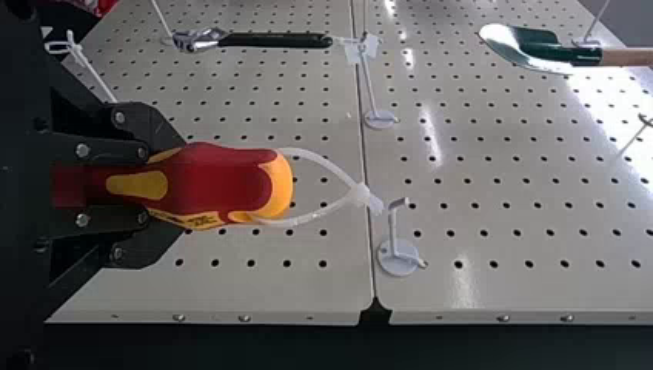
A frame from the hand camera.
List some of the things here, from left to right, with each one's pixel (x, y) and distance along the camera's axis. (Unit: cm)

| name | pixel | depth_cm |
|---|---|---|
| white zip tie | [353, 48] | 32.6 |
| white metal hook | [398, 256] | 26.7 |
| green garden trowel | [536, 50] | 30.8 |

